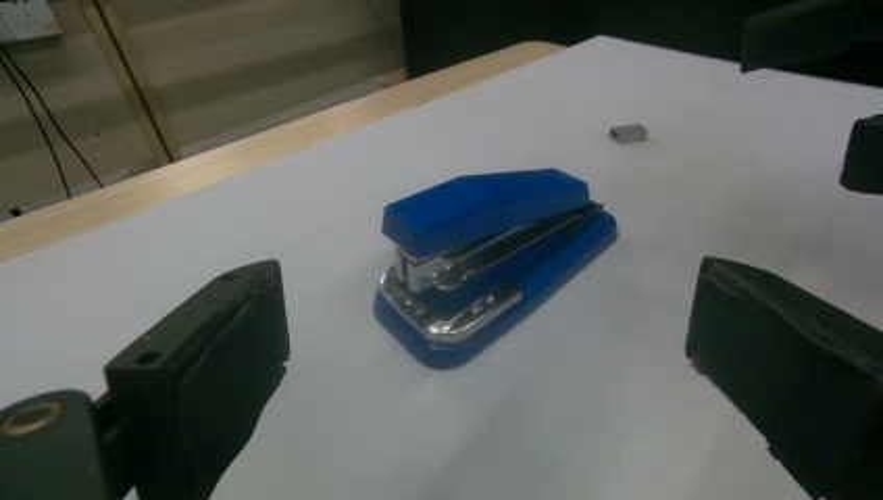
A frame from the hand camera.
With the blue stapler as the goal, is the required motion of the small grey staple block at (627, 134) to the left or to the right in the image? Return JSON.
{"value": "left"}
The small grey staple block at (627, 134) stays put; to reach it, must the blue stapler move farther from the camera or closer to it? Return JSON.
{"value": "farther"}
Up or down in the image: which way must the blue stapler move to reach the small grey staple block at (627, 134)? Return JSON.
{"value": "up"}
